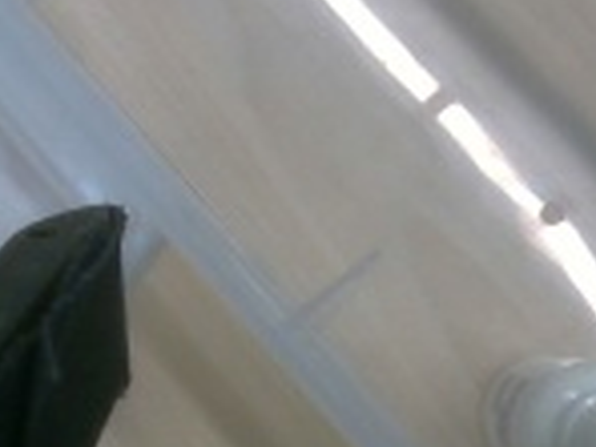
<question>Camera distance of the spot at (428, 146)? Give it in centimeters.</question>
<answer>roughly 24 cm</answer>
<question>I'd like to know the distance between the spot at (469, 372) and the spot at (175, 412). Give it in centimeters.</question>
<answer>roughly 8 cm</answer>
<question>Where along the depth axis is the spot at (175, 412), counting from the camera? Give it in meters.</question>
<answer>roughly 0.23 m</answer>
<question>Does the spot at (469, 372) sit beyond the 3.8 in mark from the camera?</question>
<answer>yep</answer>
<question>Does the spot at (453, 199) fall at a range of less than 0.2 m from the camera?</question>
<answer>nope</answer>
